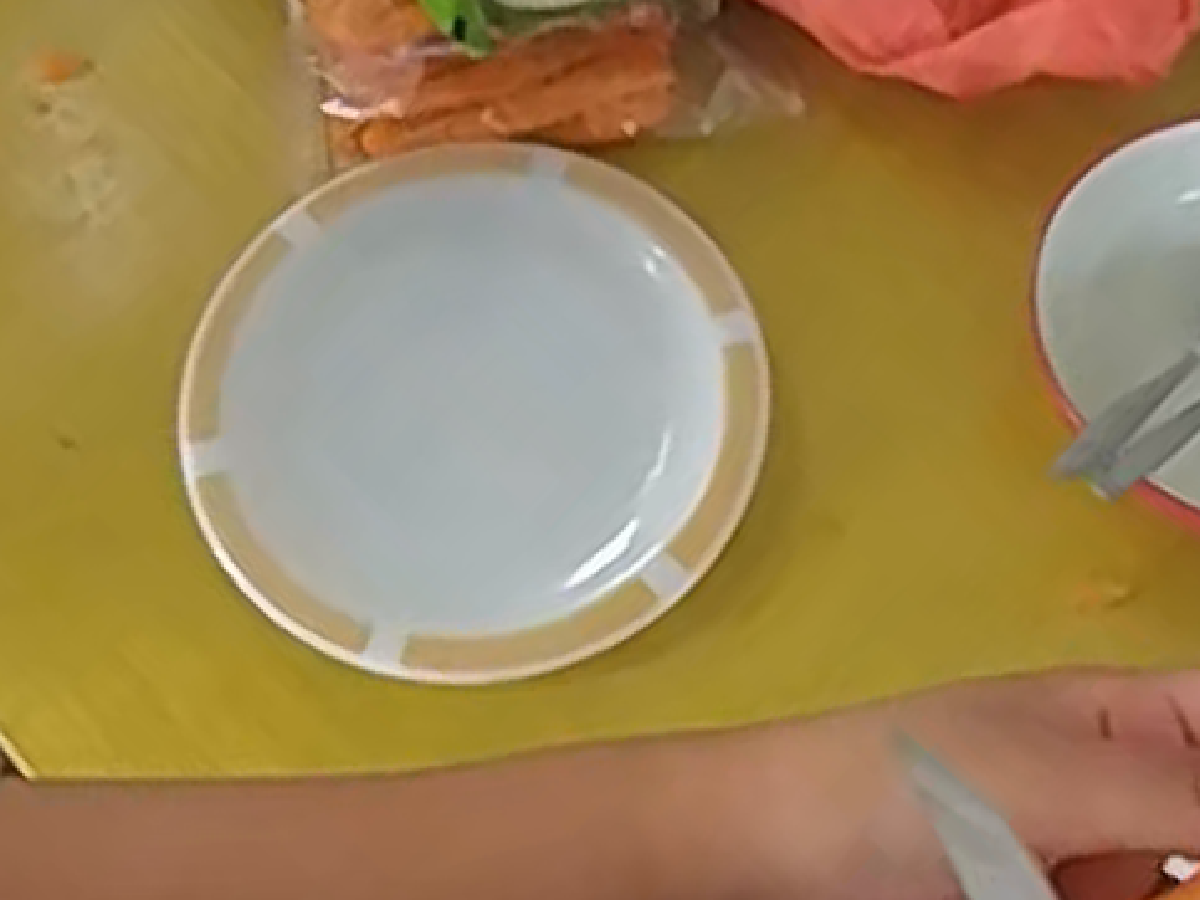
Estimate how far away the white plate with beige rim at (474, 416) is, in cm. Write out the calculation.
Edge pixels: (174, 416), (773, 416)
True size ≈ 22.8 cm
Apparent size = 773 - 174 = 599 px
Focal length ≈ 1890 px
Distance = focal length * true size / apparent size = 1890 * 22.8 / 599 = 71.9 cm
